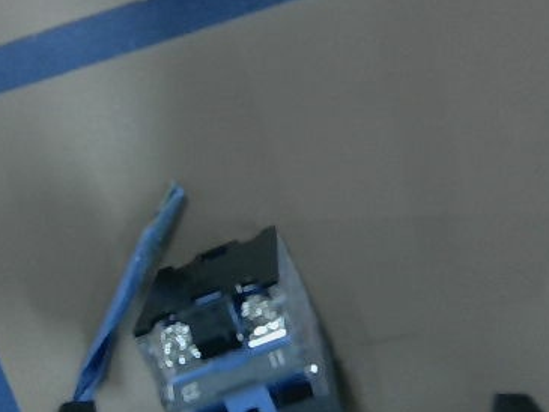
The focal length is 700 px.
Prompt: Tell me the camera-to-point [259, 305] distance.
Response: Roughly 134 mm.

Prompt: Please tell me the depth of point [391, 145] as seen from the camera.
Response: Approximately 159 mm.

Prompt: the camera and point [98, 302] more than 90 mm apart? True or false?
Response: True.

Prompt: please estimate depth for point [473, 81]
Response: About 156 mm from the camera.

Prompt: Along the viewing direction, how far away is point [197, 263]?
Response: It's about 157 mm away.

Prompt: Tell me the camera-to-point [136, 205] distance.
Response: Approximately 162 mm.

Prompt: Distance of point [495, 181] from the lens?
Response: Its depth is about 162 mm.

